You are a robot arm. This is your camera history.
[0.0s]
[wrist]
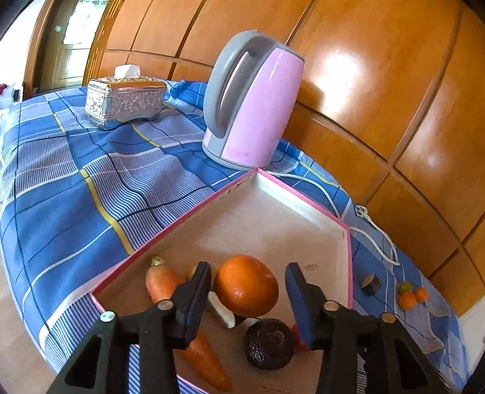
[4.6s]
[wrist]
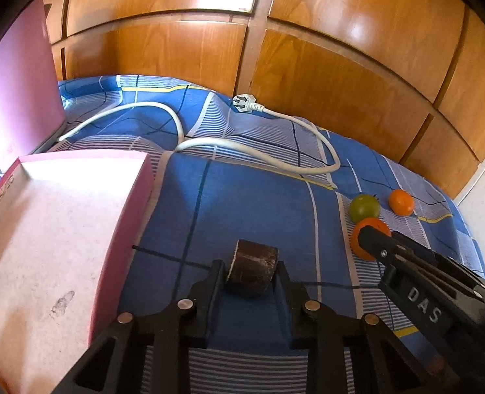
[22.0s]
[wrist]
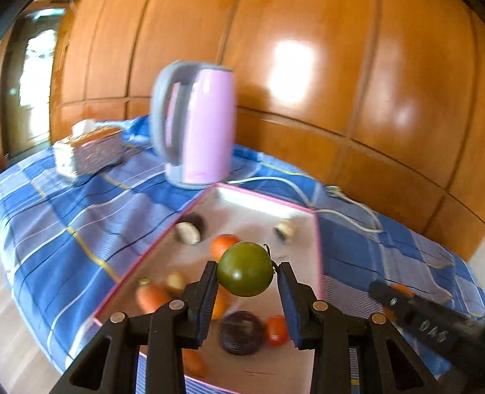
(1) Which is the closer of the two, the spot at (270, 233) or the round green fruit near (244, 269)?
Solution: The round green fruit near (244, 269).
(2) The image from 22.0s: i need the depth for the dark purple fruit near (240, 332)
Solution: Roughly 13.7 centimeters.
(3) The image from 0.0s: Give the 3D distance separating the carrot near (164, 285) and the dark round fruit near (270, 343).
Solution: Roughly 8.5 centimeters.
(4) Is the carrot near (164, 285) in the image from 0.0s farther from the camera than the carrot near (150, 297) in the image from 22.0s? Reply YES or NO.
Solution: NO.
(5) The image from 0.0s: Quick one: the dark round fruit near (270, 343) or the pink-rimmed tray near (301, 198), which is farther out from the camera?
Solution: The pink-rimmed tray.
